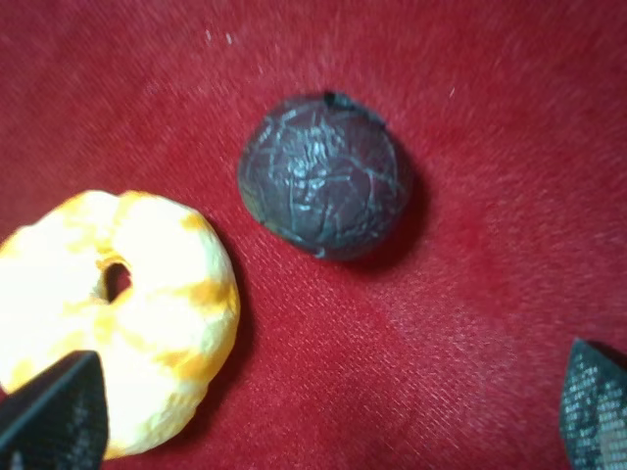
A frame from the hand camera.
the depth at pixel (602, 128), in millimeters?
Roughly 214 mm from the viewpoint.
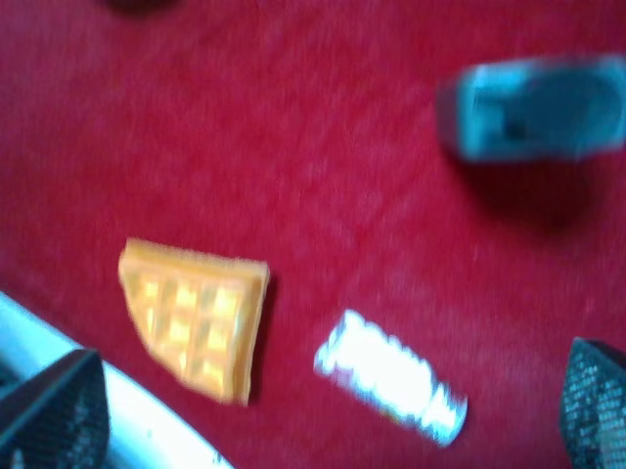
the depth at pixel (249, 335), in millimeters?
Roughly 346 mm from the viewpoint.
